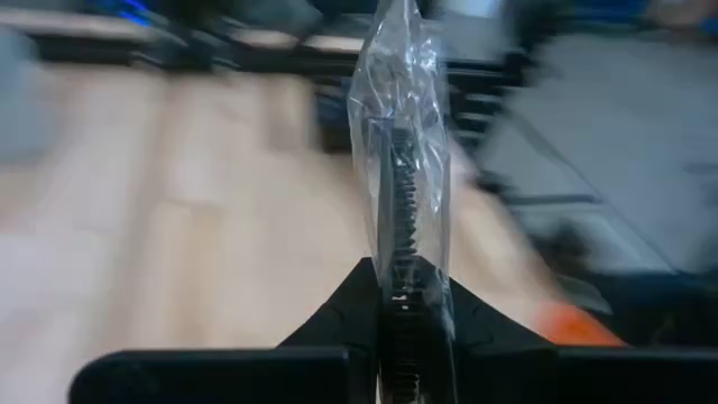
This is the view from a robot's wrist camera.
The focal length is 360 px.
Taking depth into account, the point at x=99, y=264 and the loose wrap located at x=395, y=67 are 323 mm apart.
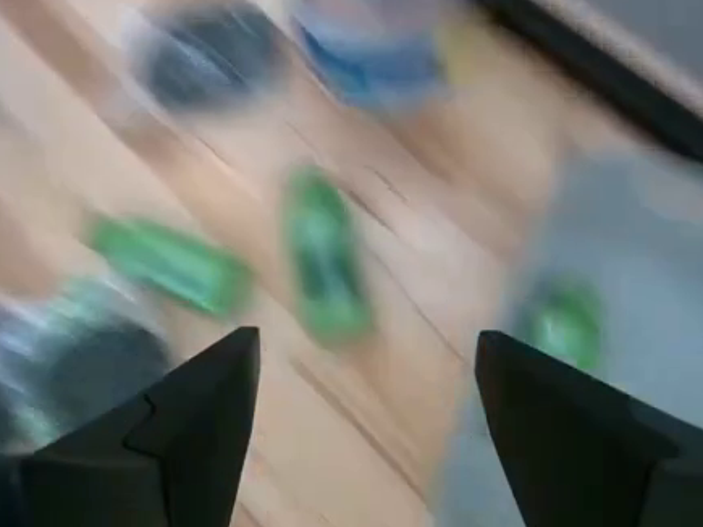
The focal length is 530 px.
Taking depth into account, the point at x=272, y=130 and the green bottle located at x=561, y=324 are 209 mm apart.
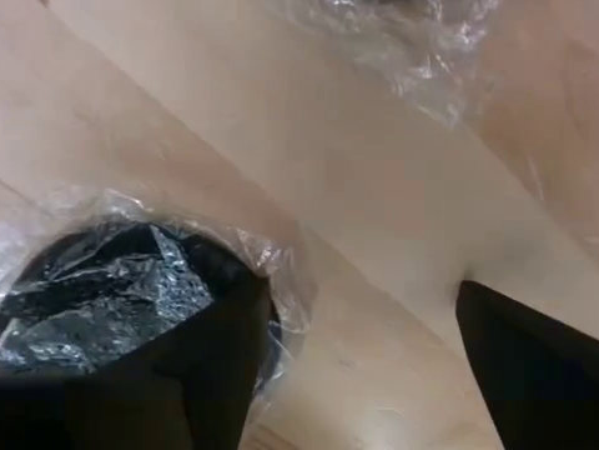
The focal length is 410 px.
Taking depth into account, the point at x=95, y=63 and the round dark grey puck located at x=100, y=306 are 61 mm apart.
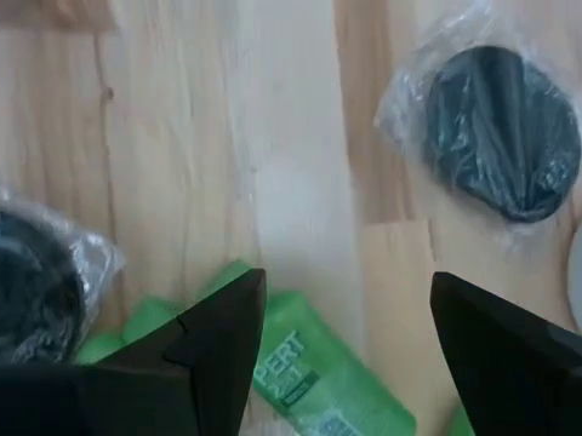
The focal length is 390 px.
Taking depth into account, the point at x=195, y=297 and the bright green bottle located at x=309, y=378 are 55 mm apart.
